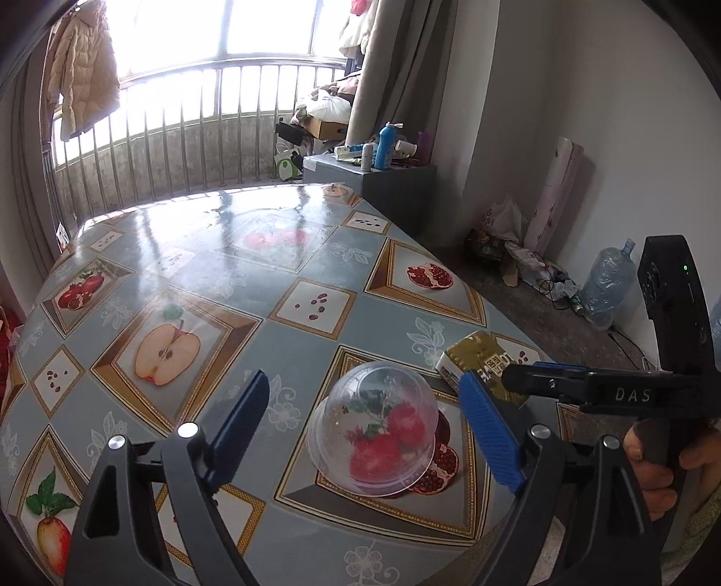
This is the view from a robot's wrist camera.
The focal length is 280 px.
sensor-to-spot at pixel (290, 467) distance = 0.15m
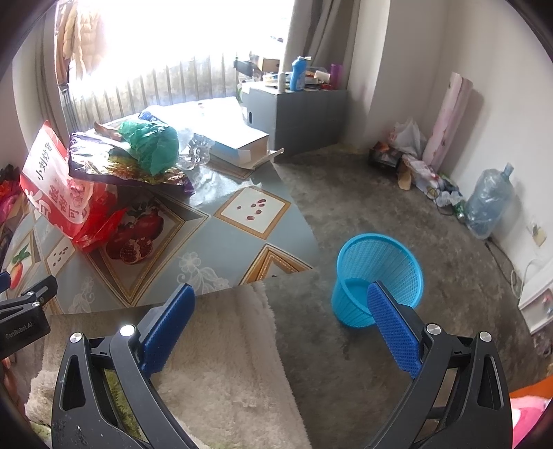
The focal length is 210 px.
sensor-to-spot at pixel (416, 196) distance = 1.06m
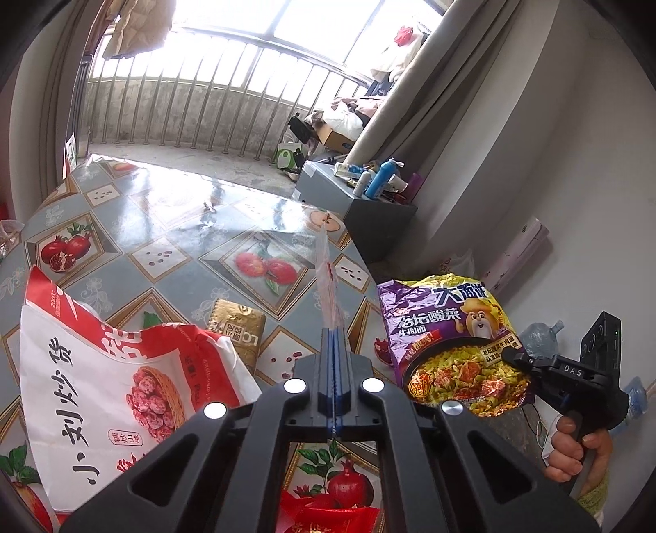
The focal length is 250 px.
sensor-to-table at pixel (172, 230) distance = 0.31m
